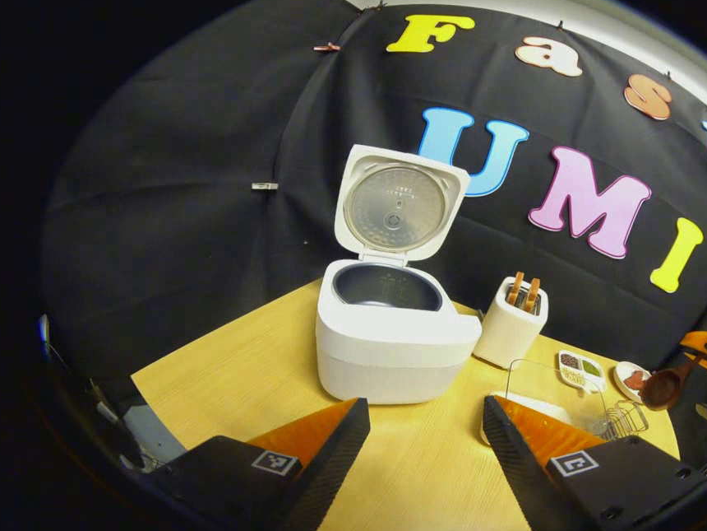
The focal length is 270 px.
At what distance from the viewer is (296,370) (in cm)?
43.2

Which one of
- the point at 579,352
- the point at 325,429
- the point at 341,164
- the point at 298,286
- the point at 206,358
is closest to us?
the point at 325,429

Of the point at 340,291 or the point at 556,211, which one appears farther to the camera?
the point at 556,211

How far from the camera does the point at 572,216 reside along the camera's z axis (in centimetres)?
54.0

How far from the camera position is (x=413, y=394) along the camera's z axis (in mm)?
340

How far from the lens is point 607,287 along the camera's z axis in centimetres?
51.1

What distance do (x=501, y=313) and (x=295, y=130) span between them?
3.190 ft

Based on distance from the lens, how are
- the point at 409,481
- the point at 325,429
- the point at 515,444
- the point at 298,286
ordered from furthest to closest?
the point at 298,286, the point at 409,481, the point at 325,429, the point at 515,444

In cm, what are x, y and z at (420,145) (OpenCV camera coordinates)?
(18.7, -44.0, 74.3)

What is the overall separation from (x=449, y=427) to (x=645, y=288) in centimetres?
78.3

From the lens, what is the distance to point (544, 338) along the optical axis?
0.59 m

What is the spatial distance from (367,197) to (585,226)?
61.6 centimetres

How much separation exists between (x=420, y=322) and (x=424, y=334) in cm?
2.1

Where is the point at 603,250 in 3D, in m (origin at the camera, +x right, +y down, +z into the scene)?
(0.704, -0.070, 0.500)

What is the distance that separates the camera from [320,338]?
31.6cm

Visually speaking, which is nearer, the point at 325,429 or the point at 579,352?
the point at 325,429

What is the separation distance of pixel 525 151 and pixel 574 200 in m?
0.21

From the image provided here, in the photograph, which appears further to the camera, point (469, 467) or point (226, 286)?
point (226, 286)

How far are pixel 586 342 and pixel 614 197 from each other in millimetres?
554

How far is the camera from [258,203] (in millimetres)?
946

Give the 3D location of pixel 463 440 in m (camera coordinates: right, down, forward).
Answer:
(0.151, 0.313, 0.298)

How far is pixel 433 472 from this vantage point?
245 millimetres

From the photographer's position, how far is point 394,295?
22.03 inches
